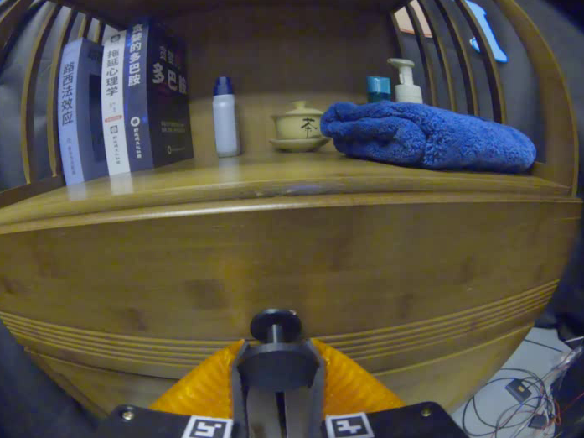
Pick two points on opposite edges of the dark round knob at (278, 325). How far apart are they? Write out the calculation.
True size ≈ 2.7 cm
Opposite edges: (250, 325), (301, 325)
Size in pixels = 301 - 250 = 51 px
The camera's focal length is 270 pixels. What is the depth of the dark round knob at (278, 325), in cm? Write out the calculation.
Depth = focal length · true size / size in pixels = 270 · 2.7 / 51 = 14.3 cm
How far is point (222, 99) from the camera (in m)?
0.318
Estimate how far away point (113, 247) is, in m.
0.120
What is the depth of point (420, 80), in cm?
32.9
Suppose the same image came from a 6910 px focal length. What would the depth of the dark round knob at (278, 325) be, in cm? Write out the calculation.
Depth = focal length · true size / size in pixels = 6910 · 2.7 / 51 = 365.8 cm
